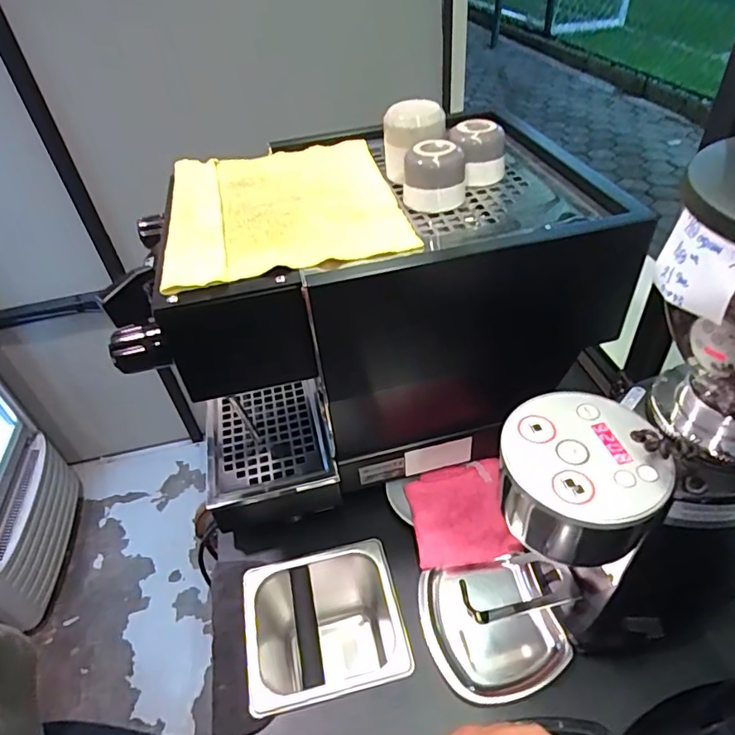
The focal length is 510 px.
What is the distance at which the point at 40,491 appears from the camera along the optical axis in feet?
5.365

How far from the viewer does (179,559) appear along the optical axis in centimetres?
165.8

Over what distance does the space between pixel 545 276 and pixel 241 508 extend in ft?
1.430

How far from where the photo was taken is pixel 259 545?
677 mm

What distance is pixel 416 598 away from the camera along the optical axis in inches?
23.88

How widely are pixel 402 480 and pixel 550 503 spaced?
1.135 feet

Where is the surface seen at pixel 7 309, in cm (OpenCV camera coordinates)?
(-100.4, -16.1, 143.7)

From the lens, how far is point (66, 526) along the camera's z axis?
1.802 metres

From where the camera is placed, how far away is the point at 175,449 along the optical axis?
195.8cm

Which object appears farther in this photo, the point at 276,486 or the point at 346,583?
the point at 346,583

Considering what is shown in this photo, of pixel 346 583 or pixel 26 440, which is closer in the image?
pixel 346 583

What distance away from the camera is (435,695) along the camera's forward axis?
53.1 cm

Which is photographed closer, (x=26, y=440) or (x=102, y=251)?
(x=102, y=251)

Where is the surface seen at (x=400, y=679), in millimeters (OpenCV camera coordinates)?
(35, 329, 543)

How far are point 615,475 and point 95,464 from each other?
197.4 centimetres

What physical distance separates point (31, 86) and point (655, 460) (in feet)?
4.227

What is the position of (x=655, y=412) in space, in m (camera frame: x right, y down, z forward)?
(0.230, 0.036, 0.410)

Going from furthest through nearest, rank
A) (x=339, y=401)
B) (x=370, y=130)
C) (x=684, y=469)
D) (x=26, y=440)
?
(x=26, y=440) → (x=370, y=130) → (x=339, y=401) → (x=684, y=469)

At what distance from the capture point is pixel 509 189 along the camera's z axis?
0.563 meters

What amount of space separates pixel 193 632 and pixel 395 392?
4.377 feet

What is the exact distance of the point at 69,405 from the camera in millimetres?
1733

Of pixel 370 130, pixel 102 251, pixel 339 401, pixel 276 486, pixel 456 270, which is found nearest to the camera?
pixel 456 270

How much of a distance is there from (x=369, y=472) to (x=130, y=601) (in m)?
1.314
